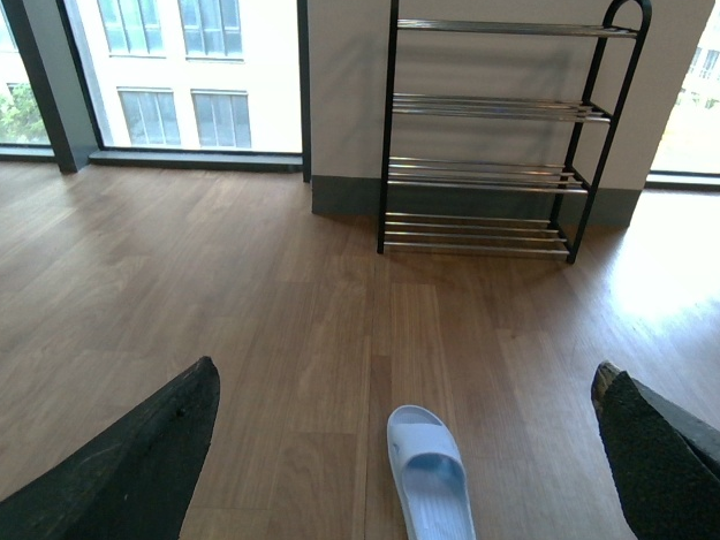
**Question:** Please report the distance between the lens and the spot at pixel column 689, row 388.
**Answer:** 77.5cm

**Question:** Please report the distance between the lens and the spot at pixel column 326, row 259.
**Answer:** 113.2cm

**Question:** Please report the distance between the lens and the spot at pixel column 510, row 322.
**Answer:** 92.6cm

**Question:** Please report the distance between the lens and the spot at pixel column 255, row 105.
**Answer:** 184.9cm

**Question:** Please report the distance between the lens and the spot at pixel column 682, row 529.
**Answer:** 7.4cm

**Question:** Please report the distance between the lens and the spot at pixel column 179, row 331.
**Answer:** 88.3cm

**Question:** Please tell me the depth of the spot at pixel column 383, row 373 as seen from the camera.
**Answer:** 79.7cm

